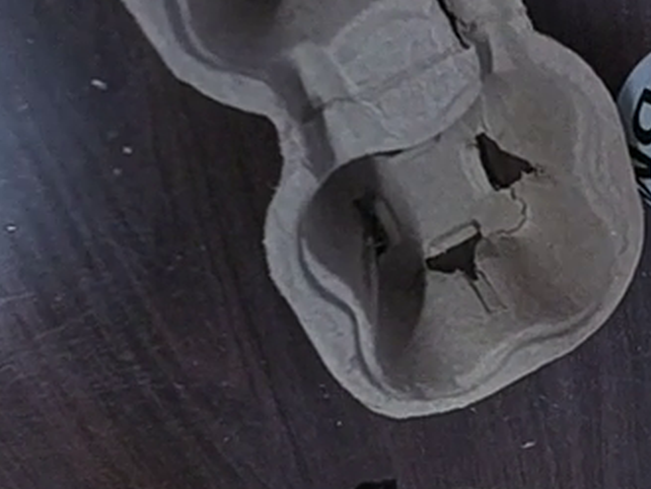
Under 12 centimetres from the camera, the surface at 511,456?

No

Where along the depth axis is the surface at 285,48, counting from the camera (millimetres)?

Approximately 163 millimetres

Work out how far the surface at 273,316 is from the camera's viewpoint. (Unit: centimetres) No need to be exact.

Approximately 23 centimetres

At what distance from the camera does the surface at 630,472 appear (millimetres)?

Approximately 312 millimetres

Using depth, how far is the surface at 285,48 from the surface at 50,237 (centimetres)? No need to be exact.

Approximately 10 centimetres

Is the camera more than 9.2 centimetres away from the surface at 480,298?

Yes

